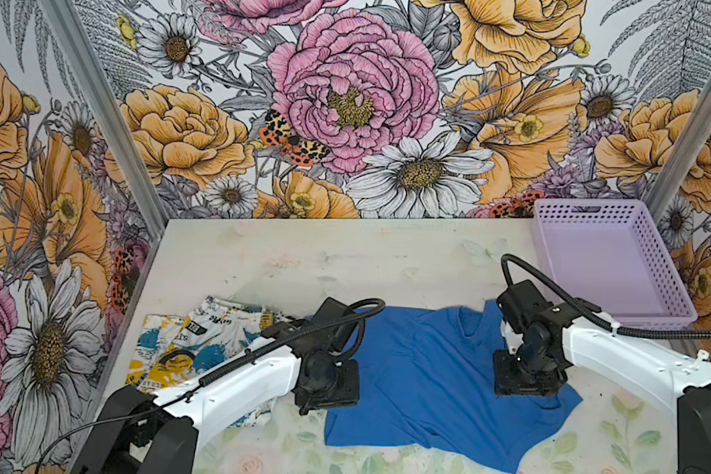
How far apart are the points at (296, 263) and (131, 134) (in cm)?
43.9
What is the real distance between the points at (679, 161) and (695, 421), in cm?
84.1
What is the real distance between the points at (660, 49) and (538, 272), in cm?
58.4
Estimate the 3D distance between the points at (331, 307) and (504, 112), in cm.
59.2
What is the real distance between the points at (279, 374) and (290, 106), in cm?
63.8
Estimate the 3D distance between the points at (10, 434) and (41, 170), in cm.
42.0
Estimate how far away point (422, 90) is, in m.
1.018
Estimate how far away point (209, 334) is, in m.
1.004
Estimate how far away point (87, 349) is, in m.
0.979
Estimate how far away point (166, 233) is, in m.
1.225
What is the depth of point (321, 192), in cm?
121.1
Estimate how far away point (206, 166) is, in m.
1.153
